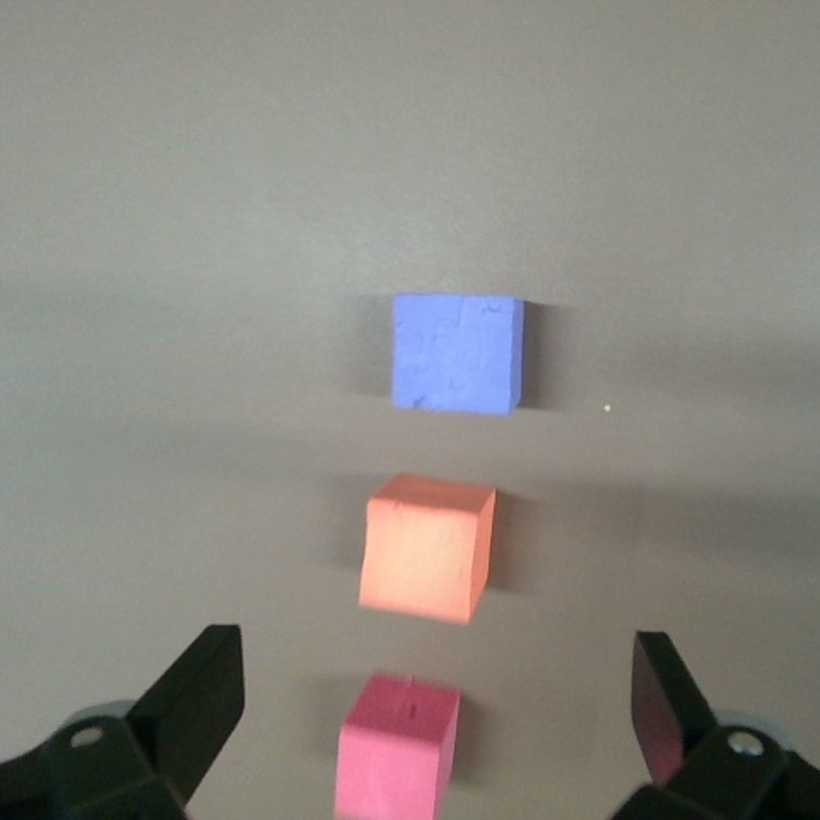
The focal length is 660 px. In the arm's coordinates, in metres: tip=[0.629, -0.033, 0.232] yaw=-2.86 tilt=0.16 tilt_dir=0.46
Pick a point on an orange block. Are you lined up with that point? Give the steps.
Orange block: at (427, 533)
Spot straight below the gripper: (525, 474)
Error right in the image ≈ -0.047 m
Error up in the image ≈ -0.021 m
Image right, in the arm's axes = (cos(yaw), sin(yaw)) = (cos(-2.86), sin(-2.86)) = (-0.961, -0.278)
Image up, in the arm's axes = (-sin(yaw), cos(yaw)) = (0.278, -0.961)
Move = error right × image right + error up × image up = -0.047 × (-0.961, -0.278) + (-0.021) × (0.278, -0.961) = (0.039, 0.033) m
New position = tip + move = (0.629, -0.033) + (0.039, 0.033) = (0.668, 0.000) m
Distance to move = √(0.039² + 0.033²) = 0.051 m
Lined up (within 0.02 m)? 0.051 ≥ 0.02, so no
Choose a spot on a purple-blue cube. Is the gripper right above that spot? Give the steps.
Purple-blue cube: at (458, 351)
Spot straight below the gripper: (525, 474)
Error right in the image ≈ -0.026 m
Error up in the image ≈ 0.075 m
Image right, in the arm's axes = (cos(yaw), sin(yaw)) = (cos(-2.86), sin(-2.86)) = (-0.961, -0.278)
Image up, in the arm's axes = (-sin(yaw), cos(yaw)) = (0.278, -0.961)
Move = error right × image right + error up × image up = -0.026 × (-0.961, -0.278) + 0.075 × (0.278, -0.961) = (0.046, -0.065) m
New position = tip + move = (0.629, -0.033) + (0.046, -0.065) = (0.675, -0.098) m
Distance to move = √(0.046² + (-0.065)²) = 0.080 m
Lined up (within 0.02 m)? 0.080 ≥ 0.02, so no
